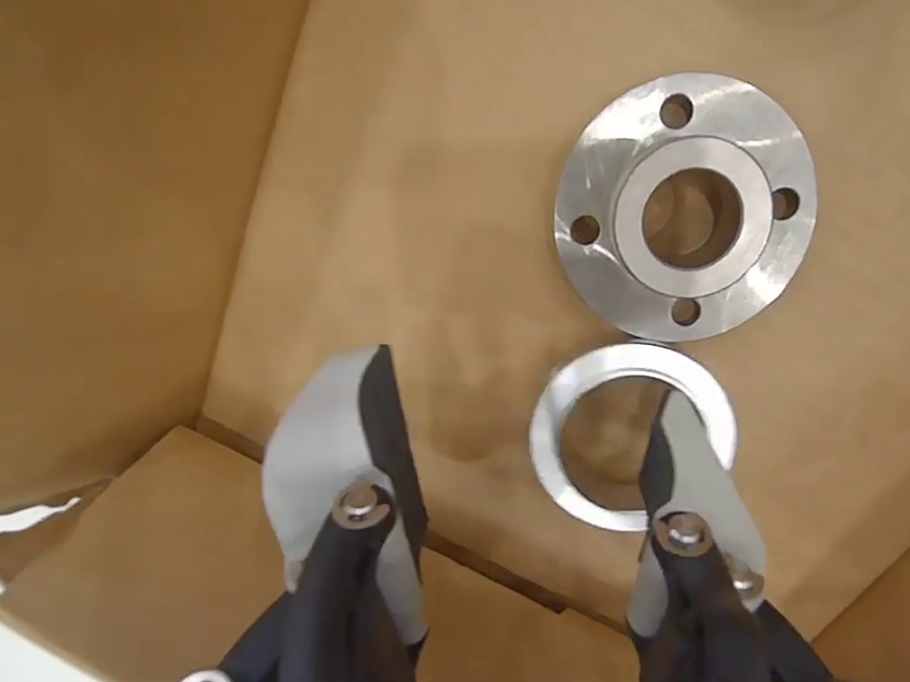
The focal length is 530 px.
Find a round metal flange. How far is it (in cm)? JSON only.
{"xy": [596, 214], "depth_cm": 11.5}
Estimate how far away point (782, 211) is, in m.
0.114
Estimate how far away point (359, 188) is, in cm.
12.9
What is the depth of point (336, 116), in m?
0.124
